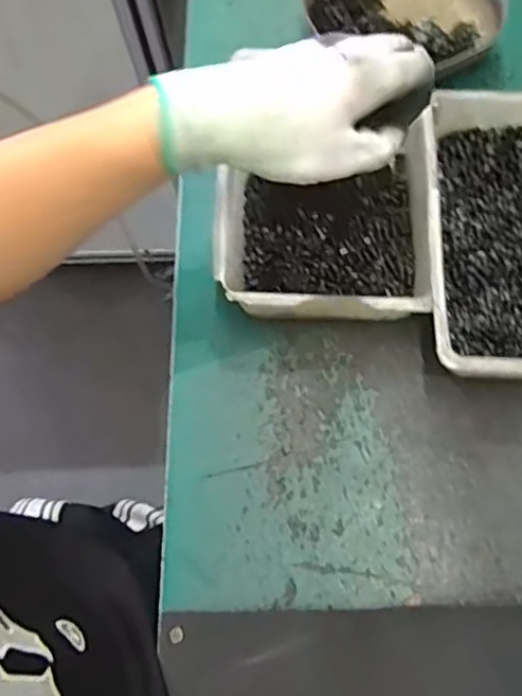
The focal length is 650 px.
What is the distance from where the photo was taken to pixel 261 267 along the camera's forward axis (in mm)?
441

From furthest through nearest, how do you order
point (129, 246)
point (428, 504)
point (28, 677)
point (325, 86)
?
point (129, 246) > point (428, 504) > point (325, 86) > point (28, 677)

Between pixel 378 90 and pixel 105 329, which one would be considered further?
pixel 105 329

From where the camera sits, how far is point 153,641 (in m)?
0.388

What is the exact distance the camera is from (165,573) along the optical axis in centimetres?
39.2

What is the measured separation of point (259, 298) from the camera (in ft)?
1.300

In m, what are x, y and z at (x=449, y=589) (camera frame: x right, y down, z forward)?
(0.109, 0.139, 0.372)

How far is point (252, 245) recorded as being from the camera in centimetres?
44.5

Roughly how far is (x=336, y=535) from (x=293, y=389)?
96mm

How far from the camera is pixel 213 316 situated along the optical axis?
454mm

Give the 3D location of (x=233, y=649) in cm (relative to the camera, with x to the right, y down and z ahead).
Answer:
(-1.5, 17.0, 37.2)

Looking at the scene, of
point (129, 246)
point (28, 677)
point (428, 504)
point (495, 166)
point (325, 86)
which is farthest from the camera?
point (129, 246)

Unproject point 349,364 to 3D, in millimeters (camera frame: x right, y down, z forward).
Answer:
(59, 11, 430)

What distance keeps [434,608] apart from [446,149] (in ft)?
0.989

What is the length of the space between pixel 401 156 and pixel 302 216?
0.315 feet

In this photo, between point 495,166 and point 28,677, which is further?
point 495,166

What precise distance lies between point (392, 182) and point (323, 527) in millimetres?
247

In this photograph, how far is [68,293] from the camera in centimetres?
126.5

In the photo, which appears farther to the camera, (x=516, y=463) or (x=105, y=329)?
(x=105, y=329)

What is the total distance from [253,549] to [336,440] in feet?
0.272

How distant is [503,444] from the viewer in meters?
0.401

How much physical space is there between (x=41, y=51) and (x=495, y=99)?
1.820 ft

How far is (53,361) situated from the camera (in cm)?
126.4
